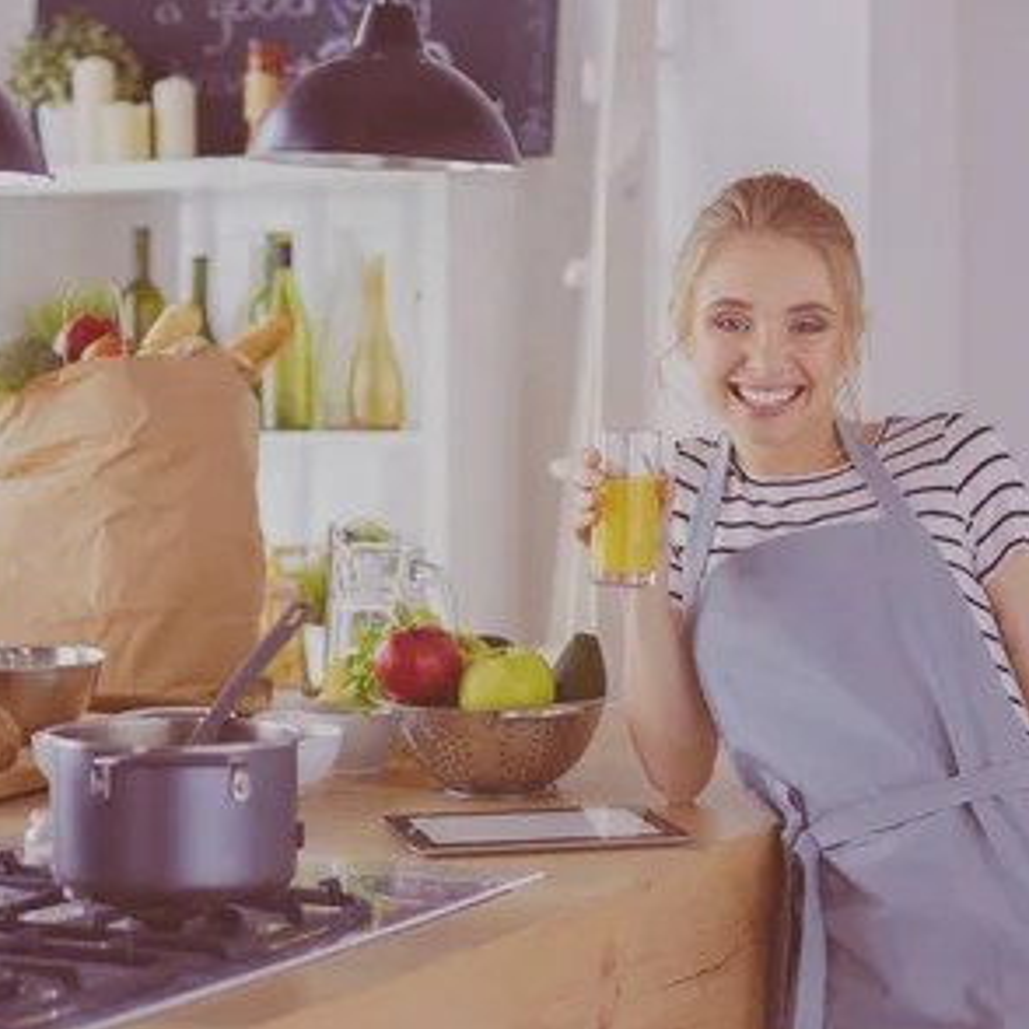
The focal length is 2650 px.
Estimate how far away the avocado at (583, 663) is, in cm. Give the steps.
Endpoints: (579, 631), (579, 702)
Actual span: about 6.9 cm
Span in the image = 702 - 631 = 71 px
Distance = focal length * actual span / span in the image = 2650 * 6.9 / 71 = 257.5 cm
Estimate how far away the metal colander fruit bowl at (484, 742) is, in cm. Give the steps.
Endpoints: (390, 712), (603, 705)
Actual span: about 20.5 cm
Span in the image = sqrt((603 - 390)^2 + (712 - 705)^2) = 213 px
Distance = focal length * actual span / span in the image = 2650 * 20.5 / 213 = 255.0 cm
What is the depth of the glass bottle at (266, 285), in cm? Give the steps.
Endpoints: (282, 232), (260, 322)
Actual span: about 15.8 cm
Span in the image = sqrt((282 - 260)^2 + (322 - 232)^2) = 93 px
Distance = focal length * actual span / span in the image = 2650 * 15.8 / 93 = 450.2 cm
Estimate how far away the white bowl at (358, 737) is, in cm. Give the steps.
Endpoints: (307, 716), (393, 716)
Actual span: about 8.8 cm
Span in the image = 393 - 307 = 86 px
Distance = focal length * actual span / span in the image = 2650 * 8.8 / 86 = 271.2 cm
